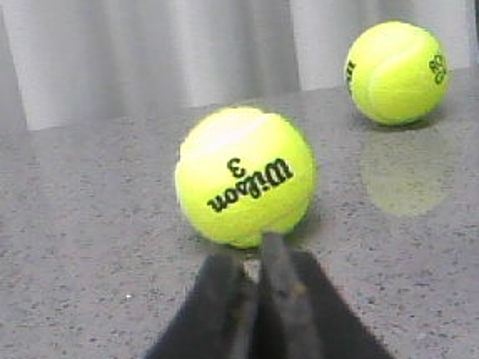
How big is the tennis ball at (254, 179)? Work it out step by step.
Real size ~ 6.6 cm
Opposite edges: (176, 162), (312, 192)
Apparent size = sqrt((312 - 176)**2 + (192 - 162)**2) = 139 px
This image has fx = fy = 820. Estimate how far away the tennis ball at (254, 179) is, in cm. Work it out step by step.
Depth = focal length * real size / apparent size = 820 * 6.6 / 139 = 38.9 cm
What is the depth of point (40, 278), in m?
0.406
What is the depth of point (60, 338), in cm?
34.7
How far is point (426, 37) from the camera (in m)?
0.531
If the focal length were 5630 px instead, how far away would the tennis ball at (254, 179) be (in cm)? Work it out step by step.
Depth = focal length * real size / apparent size = 5630 * 6.6 / 139 = 267.3 cm
